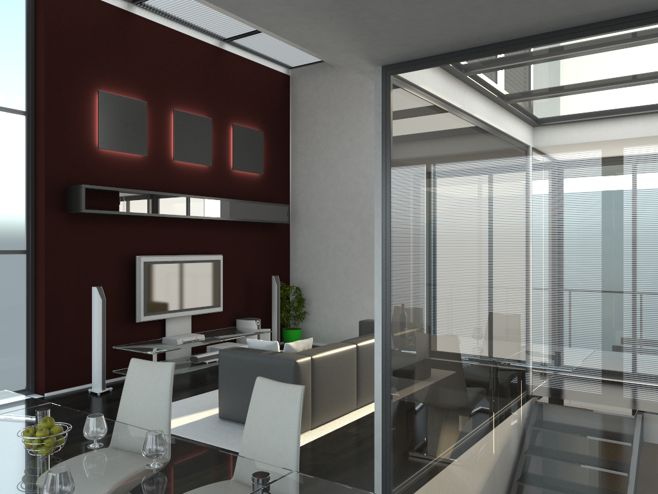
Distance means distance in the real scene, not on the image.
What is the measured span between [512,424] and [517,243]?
95 cm

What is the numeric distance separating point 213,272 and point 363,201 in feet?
8.40

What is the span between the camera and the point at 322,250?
364 inches

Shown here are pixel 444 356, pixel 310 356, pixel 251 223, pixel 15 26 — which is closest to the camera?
pixel 444 356

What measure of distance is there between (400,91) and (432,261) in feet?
3.38

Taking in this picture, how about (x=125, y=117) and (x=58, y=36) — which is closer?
(x=58, y=36)

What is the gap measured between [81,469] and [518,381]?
2.11 metres

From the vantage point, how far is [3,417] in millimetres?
2900

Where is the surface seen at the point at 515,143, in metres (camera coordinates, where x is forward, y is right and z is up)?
(3.00, 0.98, 0.54)

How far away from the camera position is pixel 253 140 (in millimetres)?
8796

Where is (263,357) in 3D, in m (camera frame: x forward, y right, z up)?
(4.96, -0.57, -0.96)

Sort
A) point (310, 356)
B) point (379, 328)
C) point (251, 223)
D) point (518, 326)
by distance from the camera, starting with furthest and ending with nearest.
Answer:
point (251, 223) → point (310, 356) → point (379, 328) → point (518, 326)

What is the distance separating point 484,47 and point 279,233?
6.58 meters

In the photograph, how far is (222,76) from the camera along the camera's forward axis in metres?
8.33

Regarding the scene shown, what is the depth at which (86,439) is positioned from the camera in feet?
8.47

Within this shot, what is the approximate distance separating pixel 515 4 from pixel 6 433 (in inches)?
120

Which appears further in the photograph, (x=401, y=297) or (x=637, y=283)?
(x=401, y=297)

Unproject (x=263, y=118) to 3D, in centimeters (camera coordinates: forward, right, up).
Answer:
(908, -104, 205)

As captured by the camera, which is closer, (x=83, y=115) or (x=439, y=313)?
(x=439, y=313)

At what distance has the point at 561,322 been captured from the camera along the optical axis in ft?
9.43

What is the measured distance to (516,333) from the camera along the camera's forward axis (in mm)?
3000

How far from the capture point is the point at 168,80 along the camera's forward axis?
7514 millimetres

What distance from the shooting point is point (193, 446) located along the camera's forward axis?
2.48m
